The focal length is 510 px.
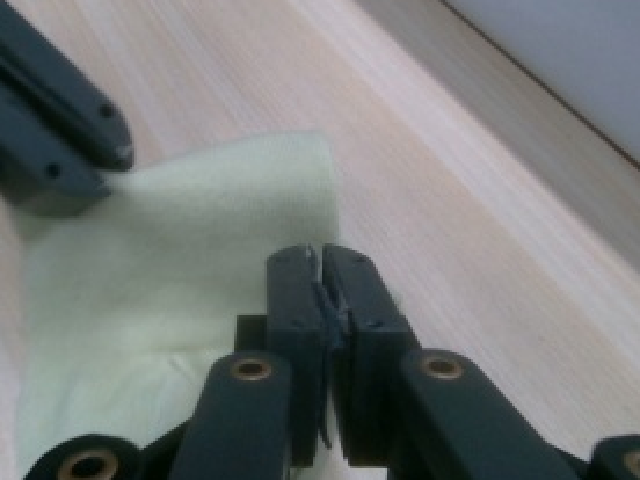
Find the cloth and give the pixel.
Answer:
(172, 253)

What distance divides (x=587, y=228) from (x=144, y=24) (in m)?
0.18

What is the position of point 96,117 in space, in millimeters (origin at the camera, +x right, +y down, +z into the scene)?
(-44, -24, 96)

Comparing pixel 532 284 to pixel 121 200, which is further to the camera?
pixel 532 284

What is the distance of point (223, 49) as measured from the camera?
201mm

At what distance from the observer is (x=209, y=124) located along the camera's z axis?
0.18m

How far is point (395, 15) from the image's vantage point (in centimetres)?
21.8

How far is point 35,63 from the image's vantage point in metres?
0.09

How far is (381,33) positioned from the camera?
0.692 ft

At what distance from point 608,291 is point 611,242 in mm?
18

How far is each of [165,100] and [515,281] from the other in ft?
0.44

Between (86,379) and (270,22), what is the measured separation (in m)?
0.16

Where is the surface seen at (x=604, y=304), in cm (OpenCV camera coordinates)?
(8.1, 1.9, 15.3)

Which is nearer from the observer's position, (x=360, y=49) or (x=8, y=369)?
(x=8, y=369)

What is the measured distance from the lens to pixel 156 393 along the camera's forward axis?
10.7cm

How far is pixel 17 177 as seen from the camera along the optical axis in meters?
0.09

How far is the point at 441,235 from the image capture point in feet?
0.53

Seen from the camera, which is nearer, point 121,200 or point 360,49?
point 121,200
